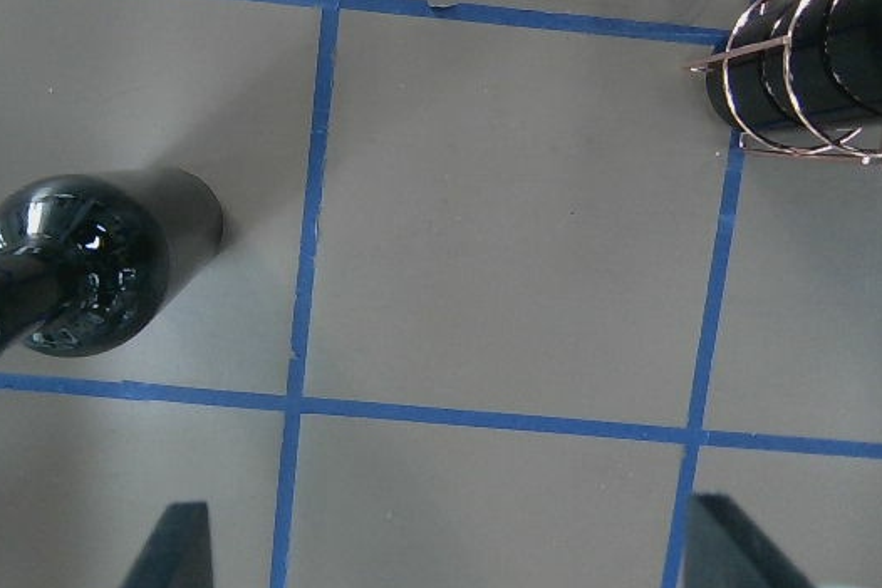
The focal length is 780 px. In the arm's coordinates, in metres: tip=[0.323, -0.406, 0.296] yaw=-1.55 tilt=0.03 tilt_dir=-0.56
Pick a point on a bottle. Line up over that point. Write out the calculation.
Bottle: at (84, 253)
Going straight down, the gripper lands at: (398, 292)
Gap right in the image ≈ -0.116 m
Gap up in the image ≈ 0.044 m
Image right, in the arm's axes = (cos(yaw), sin(yaw)) = (cos(-1.55), sin(-1.55)) = (0.021, -1.000)
Image up, in the arm's axes = (-sin(yaw), cos(yaw)) = (1.000, 0.021)
Move = gap right * image right + gap up * image up = -0.116 * (0.021, -1.000) + 0.044 * (1.000, 0.021) = (0.042, 0.117) m
Target = tip + move = (0.323, -0.406) + (0.042, 0.117) = (0.365, -0.289) m
Length of the move = sqrt(0.042^2 + 0.117^2) = 0.124 m
Lined up before moving (within 0.02 m)? 0.124 >= 0.02, so no
